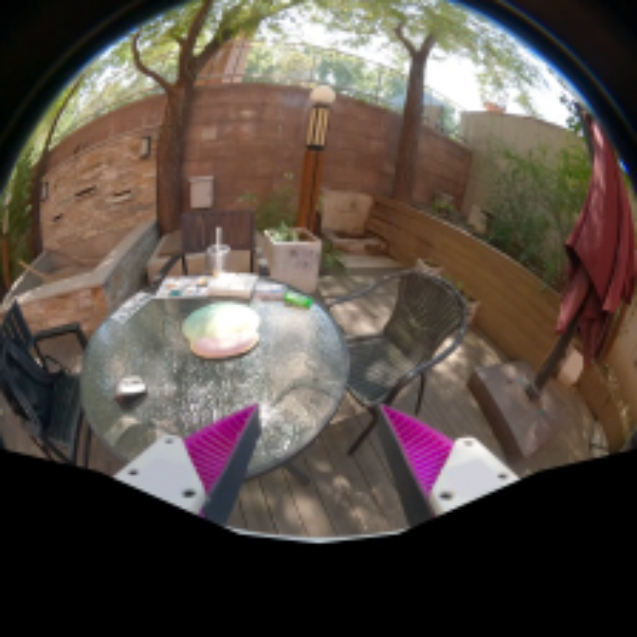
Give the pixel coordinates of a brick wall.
(243, 149)

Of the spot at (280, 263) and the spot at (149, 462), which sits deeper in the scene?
the spot at (280, 263)

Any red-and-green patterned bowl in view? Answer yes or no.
no

